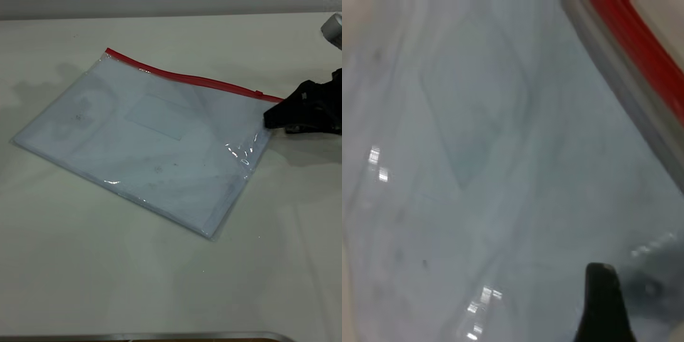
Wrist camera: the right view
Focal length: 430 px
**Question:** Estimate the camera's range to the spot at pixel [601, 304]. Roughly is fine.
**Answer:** 0.10 m.

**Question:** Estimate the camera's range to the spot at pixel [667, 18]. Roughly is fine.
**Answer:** 0.17 m.

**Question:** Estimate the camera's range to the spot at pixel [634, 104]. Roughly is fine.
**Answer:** 0.17 m.

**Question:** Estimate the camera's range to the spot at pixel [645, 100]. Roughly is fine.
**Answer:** 0.16 m.

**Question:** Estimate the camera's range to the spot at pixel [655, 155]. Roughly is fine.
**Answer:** 0.16 m.

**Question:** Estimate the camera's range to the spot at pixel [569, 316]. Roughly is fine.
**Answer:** 0.17 m.

